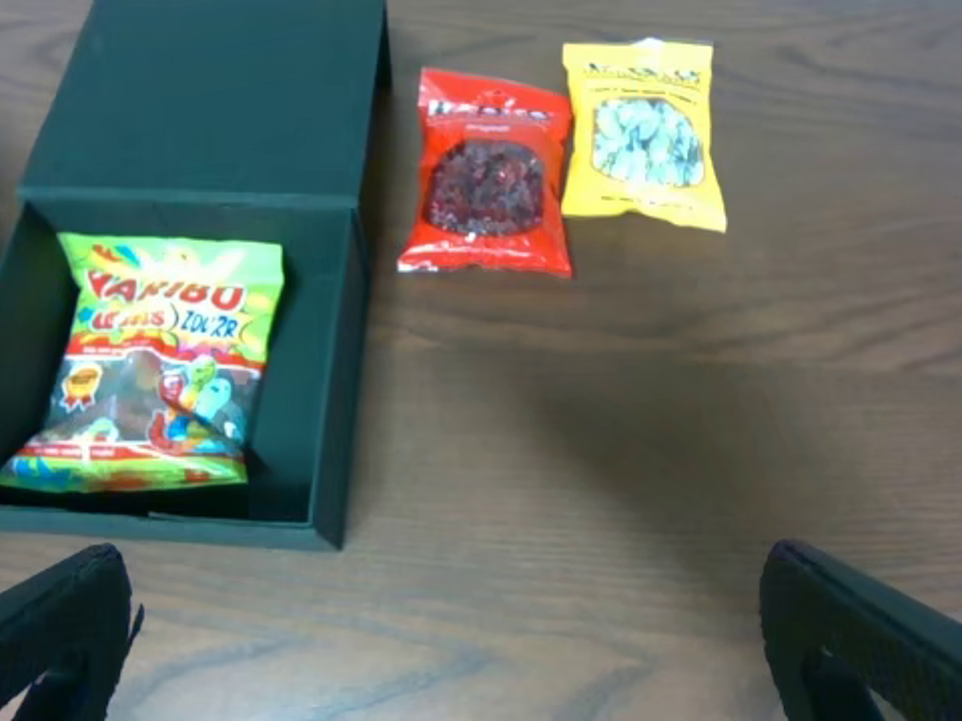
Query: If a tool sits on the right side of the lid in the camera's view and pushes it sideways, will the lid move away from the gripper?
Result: yes
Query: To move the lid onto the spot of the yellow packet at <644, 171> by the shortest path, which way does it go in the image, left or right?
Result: right
